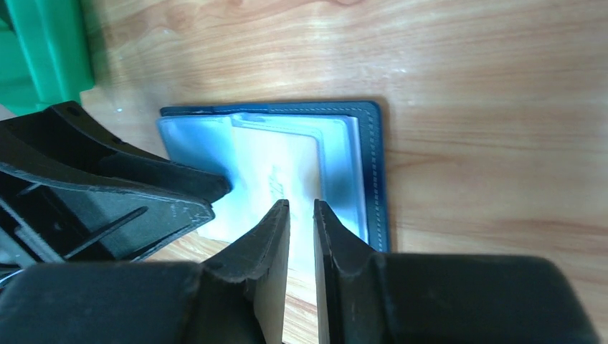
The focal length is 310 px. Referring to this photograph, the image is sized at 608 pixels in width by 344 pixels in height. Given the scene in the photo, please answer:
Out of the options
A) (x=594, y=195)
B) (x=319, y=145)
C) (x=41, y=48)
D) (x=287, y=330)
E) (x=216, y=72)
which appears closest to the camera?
(x=594, y=195)

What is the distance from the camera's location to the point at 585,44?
82mm

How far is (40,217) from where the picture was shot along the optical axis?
0.159 meters

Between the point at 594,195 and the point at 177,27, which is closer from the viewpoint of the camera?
the point at 594,195

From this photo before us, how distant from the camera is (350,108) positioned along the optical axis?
0.130 metres

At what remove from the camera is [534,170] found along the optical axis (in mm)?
101

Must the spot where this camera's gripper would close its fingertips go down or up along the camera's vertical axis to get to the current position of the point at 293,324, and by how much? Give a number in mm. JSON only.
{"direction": "down", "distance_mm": 104}

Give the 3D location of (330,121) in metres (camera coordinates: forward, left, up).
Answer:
(0.135, -0.013, 0.021)

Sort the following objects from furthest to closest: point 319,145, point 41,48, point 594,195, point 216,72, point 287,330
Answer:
point 287,330 > point 41,48 > point 216,72 > point 319,145 > point 594,195

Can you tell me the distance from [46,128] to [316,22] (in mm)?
177

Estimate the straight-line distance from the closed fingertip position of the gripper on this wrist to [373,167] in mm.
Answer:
45

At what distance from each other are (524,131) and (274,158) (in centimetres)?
10.9

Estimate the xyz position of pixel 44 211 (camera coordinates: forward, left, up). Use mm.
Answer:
(162, 137, -22)

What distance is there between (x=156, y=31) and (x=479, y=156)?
0.622 feet

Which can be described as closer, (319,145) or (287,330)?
(319,145)

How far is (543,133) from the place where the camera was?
0.095 metres

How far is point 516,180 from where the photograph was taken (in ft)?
0.346

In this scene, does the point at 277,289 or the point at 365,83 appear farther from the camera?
the point at 365,83

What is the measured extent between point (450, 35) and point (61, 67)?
0.248 metres

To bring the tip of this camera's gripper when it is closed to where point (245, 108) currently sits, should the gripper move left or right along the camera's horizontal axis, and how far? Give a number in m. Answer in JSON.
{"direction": "left", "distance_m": 0.024}

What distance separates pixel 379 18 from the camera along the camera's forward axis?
0.359 feet

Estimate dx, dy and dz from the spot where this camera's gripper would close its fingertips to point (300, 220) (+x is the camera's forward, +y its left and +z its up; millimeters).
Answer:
(24, -6, -10)

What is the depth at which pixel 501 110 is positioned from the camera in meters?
0.099

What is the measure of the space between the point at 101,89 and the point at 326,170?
0.235 m

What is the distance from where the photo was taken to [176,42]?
0.594 feet

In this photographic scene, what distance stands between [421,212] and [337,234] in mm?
54

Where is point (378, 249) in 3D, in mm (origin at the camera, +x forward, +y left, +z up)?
(150, -38, -39)
